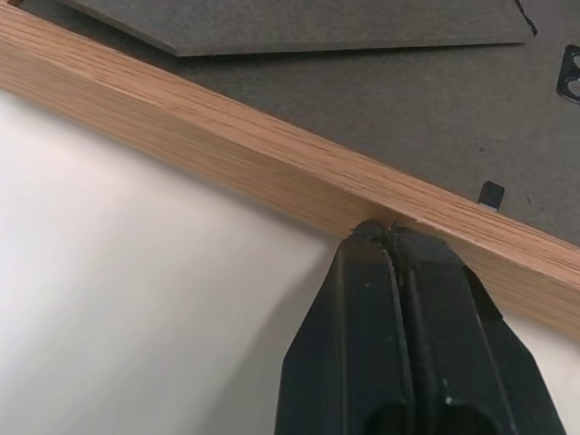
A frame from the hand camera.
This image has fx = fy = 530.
How far is the point at (35, 307) from where the picture was taken?
=> About 10.6 cm
Based on this photo, what's the distance between the point at (99, 283) and the point at (35, 307)?
=> About 1.2 cm
Let me know whether the point at (514, 315) is farther from the camera than 6.7 cm.
=> Yes
So how far is the point at (534, 244) from the point at (514, 315)?
=> About 1.7 cm
I'd like the distance from the camera to the point at (99, 283).
=> About 10.8 cm
What is the distance between the point at (336, 143) and the point at (535, 115), measured point to point?
=> About 4.8 cm
I want to know how far the point at (535, 115) is from the camera.
=> About 11.3 cm
